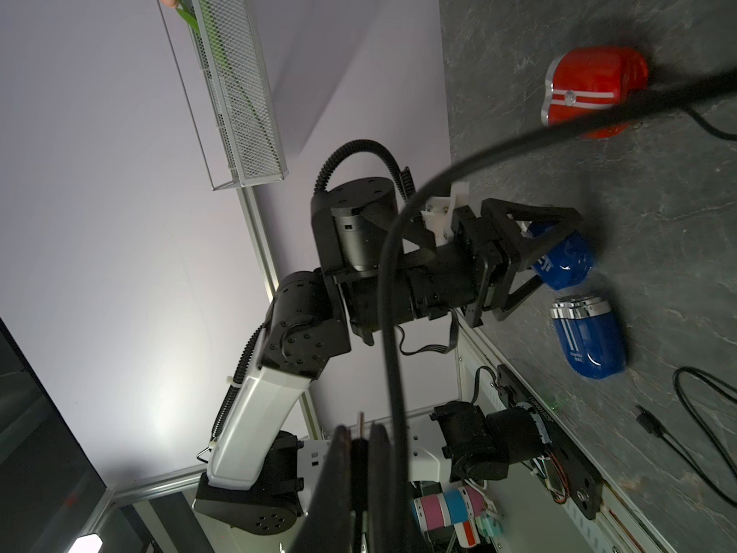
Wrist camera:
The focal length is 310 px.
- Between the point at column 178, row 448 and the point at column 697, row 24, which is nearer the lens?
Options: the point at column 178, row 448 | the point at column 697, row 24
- the point at column 697, row 24
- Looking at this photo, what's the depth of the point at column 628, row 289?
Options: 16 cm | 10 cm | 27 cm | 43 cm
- 27 cm
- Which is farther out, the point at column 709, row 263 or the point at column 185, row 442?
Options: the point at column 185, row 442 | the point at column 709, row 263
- the point at column 185, row 442
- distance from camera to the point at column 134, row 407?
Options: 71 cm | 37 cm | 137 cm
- 71 cm
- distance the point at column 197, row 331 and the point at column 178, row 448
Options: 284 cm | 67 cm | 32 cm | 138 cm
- 32 cm
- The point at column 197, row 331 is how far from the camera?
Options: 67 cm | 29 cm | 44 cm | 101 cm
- 67 cm
